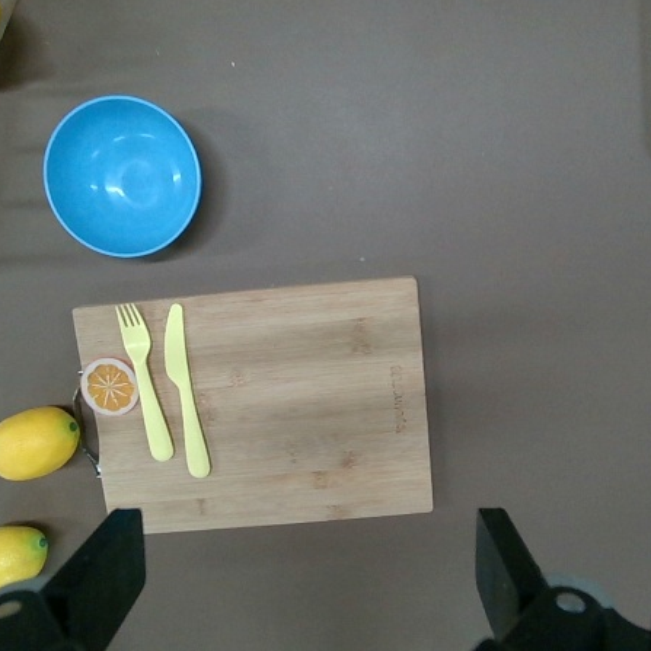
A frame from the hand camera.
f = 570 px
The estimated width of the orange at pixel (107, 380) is 5.5 centimeters.
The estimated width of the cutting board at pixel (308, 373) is 32.3 centimeters.
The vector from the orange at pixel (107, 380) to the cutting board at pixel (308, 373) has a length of 19.5 centimeters.
